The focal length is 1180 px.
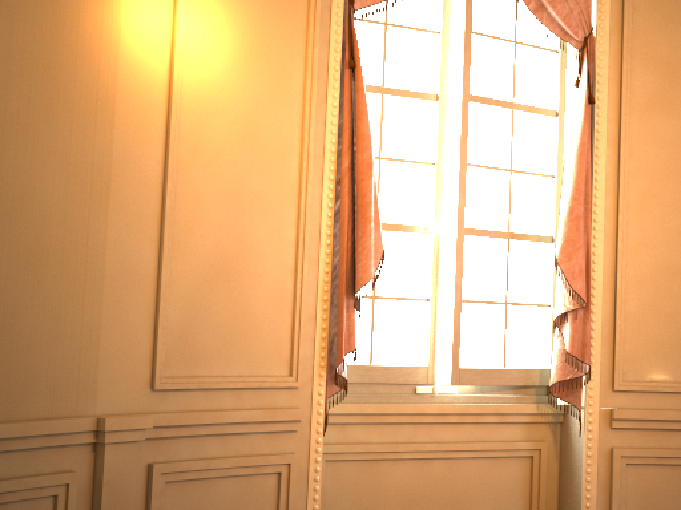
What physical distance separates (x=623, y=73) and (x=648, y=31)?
0.86 ft

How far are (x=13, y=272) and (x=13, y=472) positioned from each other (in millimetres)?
639

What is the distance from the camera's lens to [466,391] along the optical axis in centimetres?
546

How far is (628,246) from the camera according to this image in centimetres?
549

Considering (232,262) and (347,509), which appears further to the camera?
(347,509)

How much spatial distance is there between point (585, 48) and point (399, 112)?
959 millimetres

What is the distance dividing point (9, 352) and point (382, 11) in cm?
241

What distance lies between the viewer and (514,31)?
5.57 meters

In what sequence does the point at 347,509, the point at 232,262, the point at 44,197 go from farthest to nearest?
the point at 347,509, the point at 232,262, the point at 44,197

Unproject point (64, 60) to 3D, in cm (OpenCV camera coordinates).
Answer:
(-93, -66, 405)

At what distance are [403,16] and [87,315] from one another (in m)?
2.15

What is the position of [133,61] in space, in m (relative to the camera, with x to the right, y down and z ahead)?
(-0.74, -0.70, 4.30)

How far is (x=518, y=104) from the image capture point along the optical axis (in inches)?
219

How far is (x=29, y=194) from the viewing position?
394 centimetres

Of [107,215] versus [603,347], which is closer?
[107,215]

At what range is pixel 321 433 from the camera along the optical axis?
4.90m

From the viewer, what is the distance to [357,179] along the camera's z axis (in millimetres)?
4908

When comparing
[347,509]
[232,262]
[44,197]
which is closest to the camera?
[44,197]

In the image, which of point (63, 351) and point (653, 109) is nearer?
point (63, 351)

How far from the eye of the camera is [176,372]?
4461 millimetres

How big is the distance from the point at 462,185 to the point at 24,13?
2192 millimetres

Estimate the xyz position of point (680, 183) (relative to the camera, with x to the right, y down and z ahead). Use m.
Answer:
(1.63, -0.34, 5.53)

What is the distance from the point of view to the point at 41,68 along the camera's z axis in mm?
3975
